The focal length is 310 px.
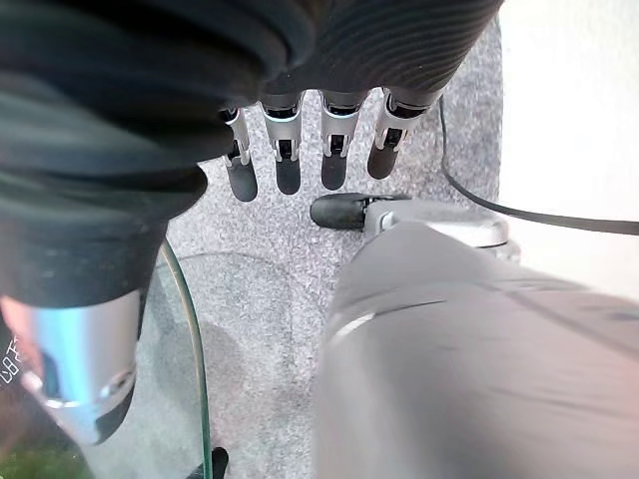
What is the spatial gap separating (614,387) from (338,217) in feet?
1.745

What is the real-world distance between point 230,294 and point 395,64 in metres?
0.653

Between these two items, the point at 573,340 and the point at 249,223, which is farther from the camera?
the point at 249,223

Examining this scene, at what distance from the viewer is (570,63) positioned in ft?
1.854

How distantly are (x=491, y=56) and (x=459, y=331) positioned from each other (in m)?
0.660

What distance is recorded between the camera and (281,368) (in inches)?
27.65

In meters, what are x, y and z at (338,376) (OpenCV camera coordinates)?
(0.014, 0.047, 0.122)

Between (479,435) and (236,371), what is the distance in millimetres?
700

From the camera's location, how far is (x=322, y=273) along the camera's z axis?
65.8 centimetres

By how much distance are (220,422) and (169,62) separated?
2.736 ft

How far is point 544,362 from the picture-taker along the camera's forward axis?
10.0cm

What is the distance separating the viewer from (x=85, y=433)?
0.068m

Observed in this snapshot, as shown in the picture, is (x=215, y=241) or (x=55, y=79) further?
(x=215, y=241)

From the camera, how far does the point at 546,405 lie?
0.085 metres

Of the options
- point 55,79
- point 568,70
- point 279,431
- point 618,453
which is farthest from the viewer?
point 279,431

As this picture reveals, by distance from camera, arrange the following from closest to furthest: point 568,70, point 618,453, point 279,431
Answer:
point 618,453 < point 568,70 < point 279,431

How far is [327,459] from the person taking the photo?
0.100 metres

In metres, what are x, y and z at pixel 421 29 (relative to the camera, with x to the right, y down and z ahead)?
(0.023, -0.044, 0.061)

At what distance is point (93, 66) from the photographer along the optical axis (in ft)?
0.110

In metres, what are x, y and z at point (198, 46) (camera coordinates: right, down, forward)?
(-0.014, -0.027, 0.041)

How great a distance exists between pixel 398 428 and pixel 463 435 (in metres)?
0.016

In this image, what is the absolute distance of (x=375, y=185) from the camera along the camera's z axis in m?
0.625

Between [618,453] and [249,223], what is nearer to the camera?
[618,453]
